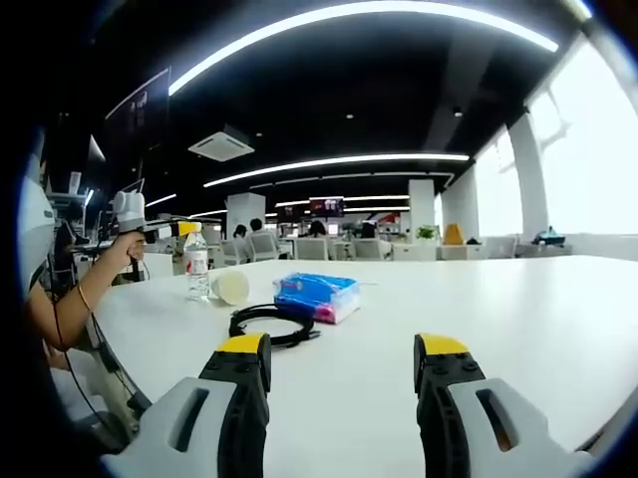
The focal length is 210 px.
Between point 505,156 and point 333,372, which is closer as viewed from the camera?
point 333,372

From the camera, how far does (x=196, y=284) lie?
15.68 inches

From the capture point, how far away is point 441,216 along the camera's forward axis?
188.28 inches

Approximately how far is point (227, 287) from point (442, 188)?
17.662 feet

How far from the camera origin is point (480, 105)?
6.607 feet

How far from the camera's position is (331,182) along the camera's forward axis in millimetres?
4954

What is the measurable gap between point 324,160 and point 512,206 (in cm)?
341.4

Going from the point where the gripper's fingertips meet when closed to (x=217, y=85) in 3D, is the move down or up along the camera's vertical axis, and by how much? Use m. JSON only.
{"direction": "up", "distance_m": 1.934}

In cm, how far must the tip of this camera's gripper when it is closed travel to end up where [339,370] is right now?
10.2

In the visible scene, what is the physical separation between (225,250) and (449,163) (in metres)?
4.872

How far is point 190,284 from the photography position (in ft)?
1.294

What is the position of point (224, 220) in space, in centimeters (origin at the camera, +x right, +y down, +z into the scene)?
(-289.3, -52.7, 486.5)

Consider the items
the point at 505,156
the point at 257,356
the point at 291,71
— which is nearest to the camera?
the point at 257,356

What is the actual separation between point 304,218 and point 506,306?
475.4cm

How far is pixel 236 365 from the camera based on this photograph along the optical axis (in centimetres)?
7.0

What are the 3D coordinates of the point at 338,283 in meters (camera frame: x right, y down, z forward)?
(0.003, 0.080, 0.394)

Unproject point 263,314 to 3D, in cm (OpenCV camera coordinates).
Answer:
(-12.8, 12.8, 33.6)

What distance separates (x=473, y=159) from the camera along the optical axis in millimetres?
3365

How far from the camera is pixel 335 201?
4.855 meters

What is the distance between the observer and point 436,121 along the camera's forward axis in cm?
270.7

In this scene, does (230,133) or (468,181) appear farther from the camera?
(468,181)

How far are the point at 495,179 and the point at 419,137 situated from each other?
155.2 cm

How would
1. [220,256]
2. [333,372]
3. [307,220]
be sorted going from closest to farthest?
[333,372], [220,256], [307,220]

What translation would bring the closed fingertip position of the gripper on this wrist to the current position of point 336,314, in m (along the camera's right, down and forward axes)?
(-0.012, 0.065, 0.205)

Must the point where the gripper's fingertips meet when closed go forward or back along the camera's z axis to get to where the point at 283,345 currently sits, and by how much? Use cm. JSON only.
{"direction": "forward", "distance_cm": 11.3}

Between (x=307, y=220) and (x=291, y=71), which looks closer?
(x=291, y=71)

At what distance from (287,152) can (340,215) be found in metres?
1.866
